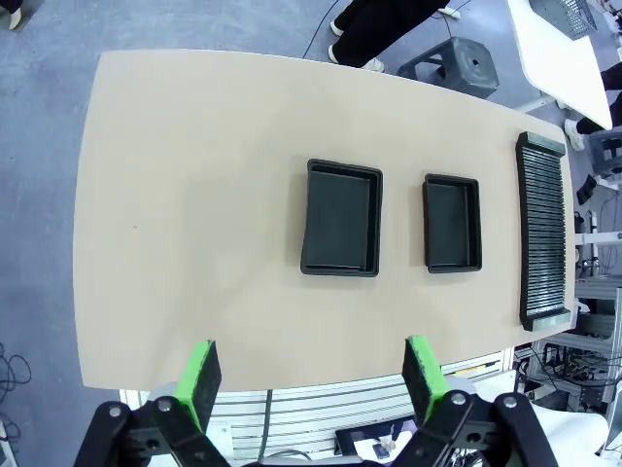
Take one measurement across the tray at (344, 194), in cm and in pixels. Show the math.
Physical size ~ 12.8 cm
Opposite edges: (306, 217), (379, 220)
Size in the image = sqrt((379 - 306)**2 + (220 - 217)**2) = 73 px
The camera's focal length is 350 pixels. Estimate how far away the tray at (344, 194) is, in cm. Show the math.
Distance from the camera = focal length * physical size / size in the image = 350 * 12.8 / 73 = 61.4 cm
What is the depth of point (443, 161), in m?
0.68
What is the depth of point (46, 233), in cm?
116.8
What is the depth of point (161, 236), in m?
0.53
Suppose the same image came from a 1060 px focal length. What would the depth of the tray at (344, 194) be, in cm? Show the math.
Distance from the camera = focal length * physical size / size in the image = 1060 * 12.8 / 73 = 185.9 cm
